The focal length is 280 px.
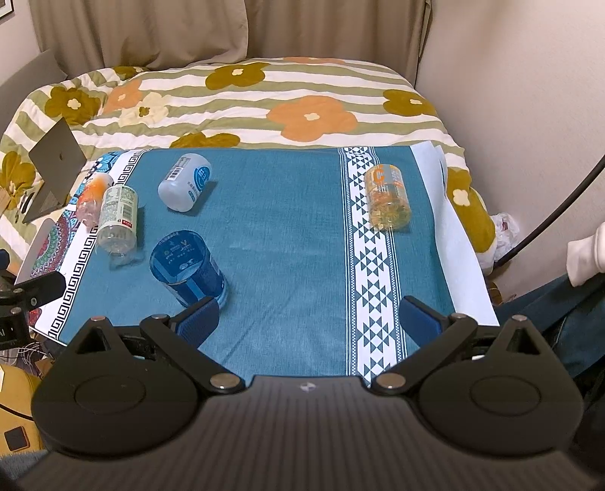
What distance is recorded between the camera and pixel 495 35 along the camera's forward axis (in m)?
0.527

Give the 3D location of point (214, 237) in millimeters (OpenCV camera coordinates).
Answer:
(-126, 2, 373)

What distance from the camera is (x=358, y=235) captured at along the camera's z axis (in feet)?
1.252

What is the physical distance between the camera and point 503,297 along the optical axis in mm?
724

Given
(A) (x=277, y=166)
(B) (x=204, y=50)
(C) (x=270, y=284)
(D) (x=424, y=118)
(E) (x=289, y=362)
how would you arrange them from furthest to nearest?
1. (B) (x=204, y=50)
2. (D) (x=424, y=118)
3. (A) (x=277, y=166)
4. (C) (x=270, y=284)
5. (E) (x=289, y=362)

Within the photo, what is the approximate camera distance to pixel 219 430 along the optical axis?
0.041m

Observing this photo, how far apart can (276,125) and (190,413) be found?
85.8 centimetres

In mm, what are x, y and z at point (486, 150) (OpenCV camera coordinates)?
(559, -267, 718)

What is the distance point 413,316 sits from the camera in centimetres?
11.4

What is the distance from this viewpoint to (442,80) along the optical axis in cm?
89.2

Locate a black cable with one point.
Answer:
(559, 211)

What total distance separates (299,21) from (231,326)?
1.350 meters

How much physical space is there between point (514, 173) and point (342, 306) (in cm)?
65.1

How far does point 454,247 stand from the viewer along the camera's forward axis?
0.994 feet

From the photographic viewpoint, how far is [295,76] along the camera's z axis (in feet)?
3.216

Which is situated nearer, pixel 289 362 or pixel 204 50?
pixel 289 362

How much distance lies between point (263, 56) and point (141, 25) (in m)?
0.755

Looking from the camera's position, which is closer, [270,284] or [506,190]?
[270,284]
